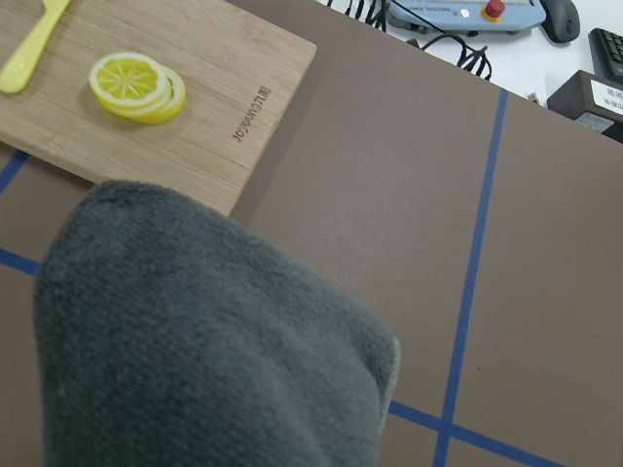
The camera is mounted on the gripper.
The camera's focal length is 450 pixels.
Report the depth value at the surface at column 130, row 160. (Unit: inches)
roughly 14.3 in
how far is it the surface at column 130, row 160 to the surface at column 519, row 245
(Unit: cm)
roughly 37.1 cm
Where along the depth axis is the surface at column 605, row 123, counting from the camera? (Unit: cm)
roughly 64.2 cm
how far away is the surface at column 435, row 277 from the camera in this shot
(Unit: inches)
roughly 16.1 in
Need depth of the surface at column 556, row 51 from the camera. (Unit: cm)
roughly 77.7 cm
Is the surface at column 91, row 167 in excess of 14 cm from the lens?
yes
